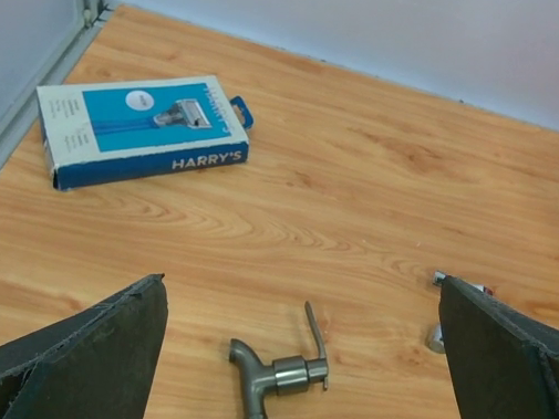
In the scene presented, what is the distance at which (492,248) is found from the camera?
53.5 cm

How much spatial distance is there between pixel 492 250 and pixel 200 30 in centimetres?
48.2

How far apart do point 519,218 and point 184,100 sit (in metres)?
0.427

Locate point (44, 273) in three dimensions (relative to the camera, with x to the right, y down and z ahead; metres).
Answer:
(-0.195, 0.054, 0.405)

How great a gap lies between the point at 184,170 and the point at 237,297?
0.156m

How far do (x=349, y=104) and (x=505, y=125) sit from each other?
0.253 meters

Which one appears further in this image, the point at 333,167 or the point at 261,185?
the point at 333,167

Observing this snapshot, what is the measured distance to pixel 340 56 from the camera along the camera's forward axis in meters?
0.714

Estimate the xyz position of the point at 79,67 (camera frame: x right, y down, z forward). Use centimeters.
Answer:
(-23.3, -16.5, 57.7)

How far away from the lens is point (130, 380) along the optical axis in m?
0.119

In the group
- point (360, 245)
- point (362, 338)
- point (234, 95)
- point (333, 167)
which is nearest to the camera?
point (362, 338)

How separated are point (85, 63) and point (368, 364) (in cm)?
46.8

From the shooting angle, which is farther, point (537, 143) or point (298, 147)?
point (537, 143)

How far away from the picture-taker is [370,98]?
0.670 metres

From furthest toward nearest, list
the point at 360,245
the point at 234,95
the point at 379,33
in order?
the point at 379,33 > the point at 234,95 > the point at 360,245

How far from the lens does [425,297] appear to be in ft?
1.550

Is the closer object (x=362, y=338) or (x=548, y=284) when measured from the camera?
(x=362, y=338)

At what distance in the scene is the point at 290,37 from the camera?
2.325ft

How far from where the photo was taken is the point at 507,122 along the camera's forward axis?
715 mm

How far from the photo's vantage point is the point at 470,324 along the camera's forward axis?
0.121 metres

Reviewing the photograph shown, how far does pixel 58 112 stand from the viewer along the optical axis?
0.478 meters

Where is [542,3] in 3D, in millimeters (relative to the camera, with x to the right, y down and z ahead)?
(351, -275, 624)

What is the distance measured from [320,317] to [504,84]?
1.669 feet
